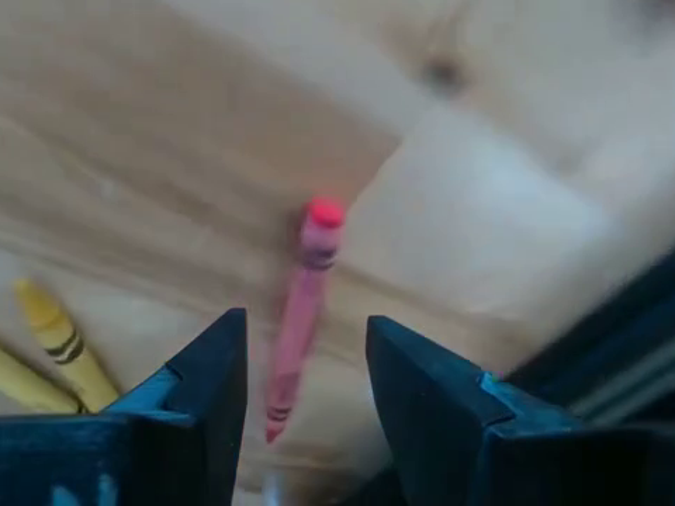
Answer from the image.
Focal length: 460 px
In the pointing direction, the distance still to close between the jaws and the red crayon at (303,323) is 0.9 centimetres.
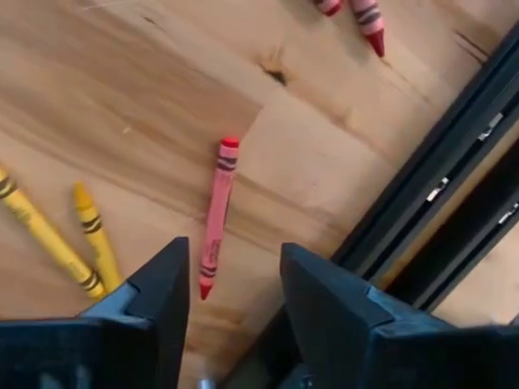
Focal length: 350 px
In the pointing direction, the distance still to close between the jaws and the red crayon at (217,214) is 6.4 centimetres.
